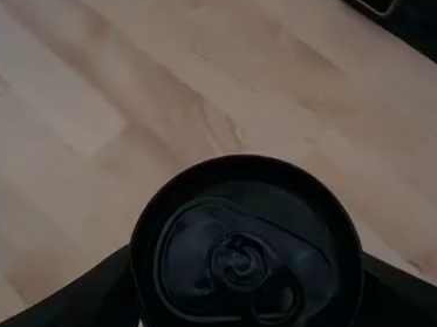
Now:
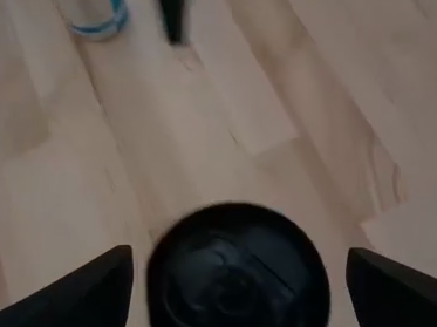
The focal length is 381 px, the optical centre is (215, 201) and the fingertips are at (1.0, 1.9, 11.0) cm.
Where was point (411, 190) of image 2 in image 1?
[252, 136]
